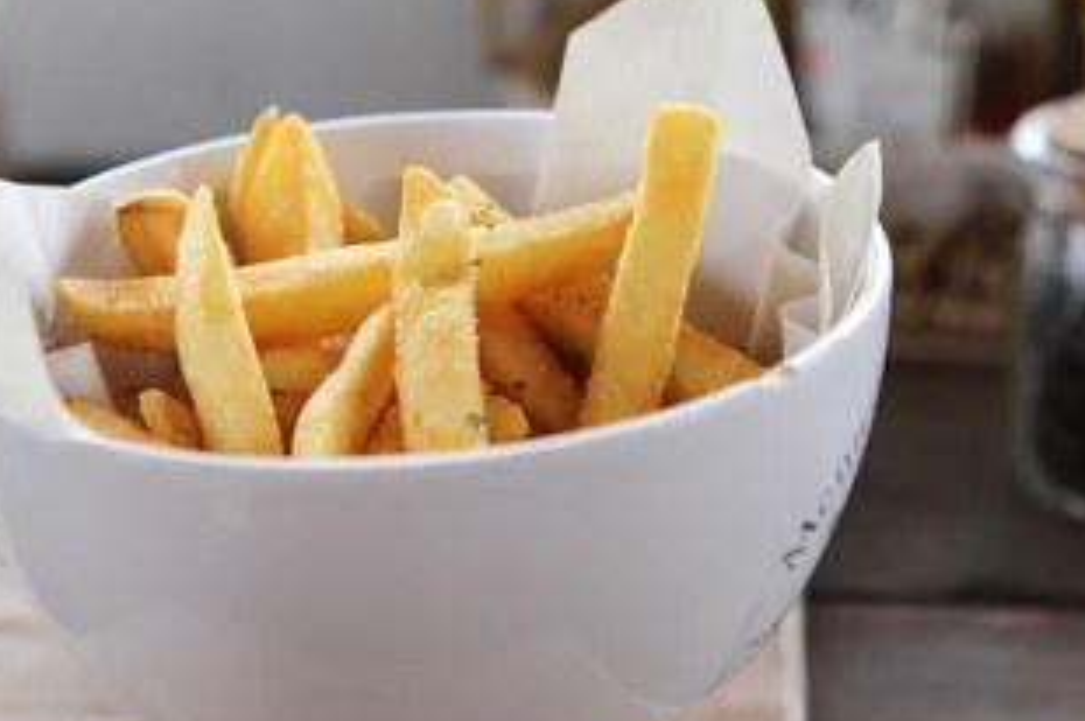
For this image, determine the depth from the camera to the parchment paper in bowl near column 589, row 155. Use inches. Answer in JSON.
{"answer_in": 24.0}

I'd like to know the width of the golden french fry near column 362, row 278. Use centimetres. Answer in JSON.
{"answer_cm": 1.0}

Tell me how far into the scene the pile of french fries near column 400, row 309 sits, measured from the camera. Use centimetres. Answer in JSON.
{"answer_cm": 54.0}

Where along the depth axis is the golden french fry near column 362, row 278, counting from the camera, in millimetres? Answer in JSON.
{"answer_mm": 555}

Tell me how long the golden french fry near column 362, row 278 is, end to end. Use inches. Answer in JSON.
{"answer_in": 3.1}

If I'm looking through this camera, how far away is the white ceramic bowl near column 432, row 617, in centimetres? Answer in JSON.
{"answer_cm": 51.8}

